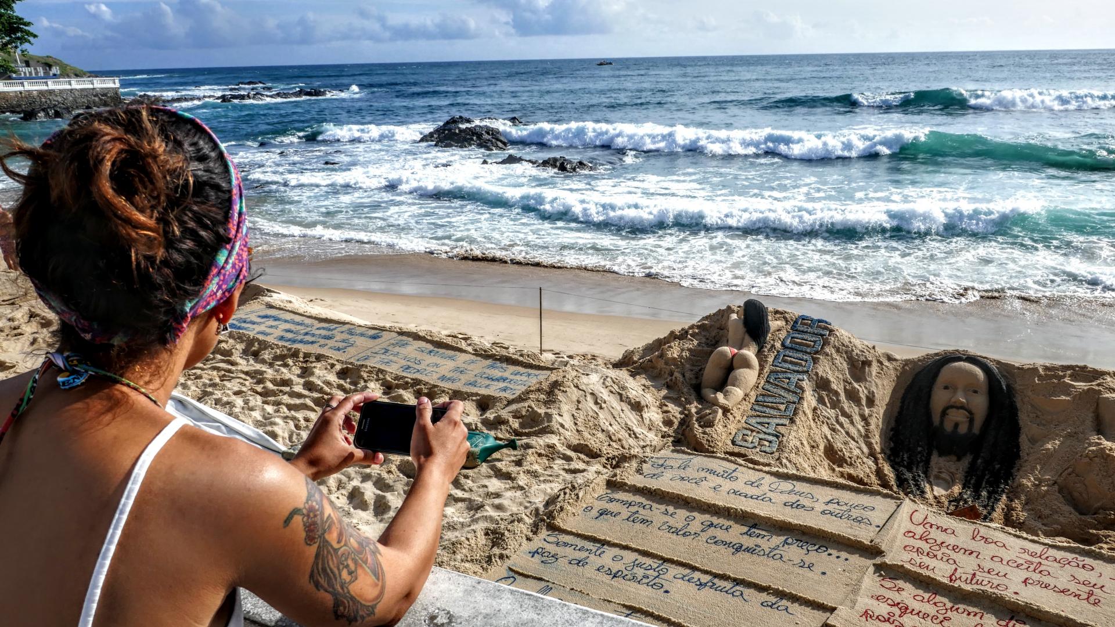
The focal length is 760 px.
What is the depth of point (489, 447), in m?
2.09
